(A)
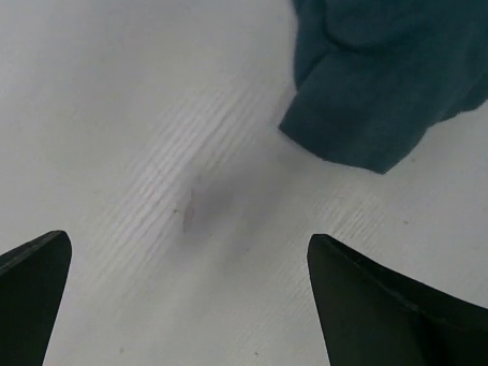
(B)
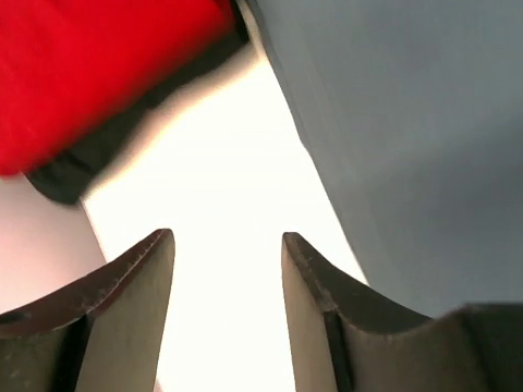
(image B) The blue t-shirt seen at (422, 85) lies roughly 16.8 cm from the fingertips.
